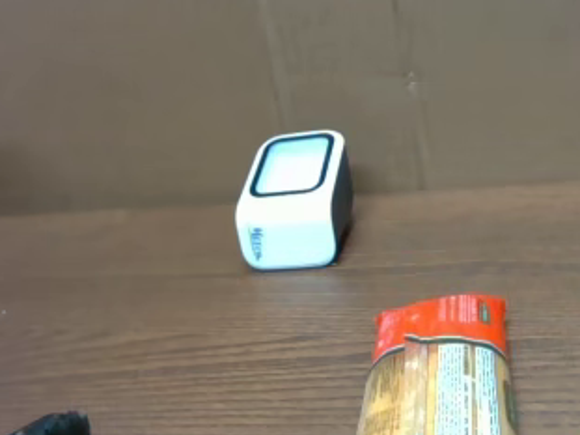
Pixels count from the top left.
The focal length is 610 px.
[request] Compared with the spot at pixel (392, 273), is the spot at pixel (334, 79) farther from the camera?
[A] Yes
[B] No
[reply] [A] Yes
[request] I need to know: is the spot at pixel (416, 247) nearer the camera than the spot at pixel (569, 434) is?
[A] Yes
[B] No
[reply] [B] No
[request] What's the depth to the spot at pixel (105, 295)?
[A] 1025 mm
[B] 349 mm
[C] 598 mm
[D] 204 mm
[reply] [C] 598 mm
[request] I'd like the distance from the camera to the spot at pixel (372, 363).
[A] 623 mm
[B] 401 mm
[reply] [B] 401 mm
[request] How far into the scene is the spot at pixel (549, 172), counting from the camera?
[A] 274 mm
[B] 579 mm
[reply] [B] 579 mm
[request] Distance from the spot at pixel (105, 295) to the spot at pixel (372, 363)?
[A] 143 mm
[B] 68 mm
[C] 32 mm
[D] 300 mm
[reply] [D] 300 mm
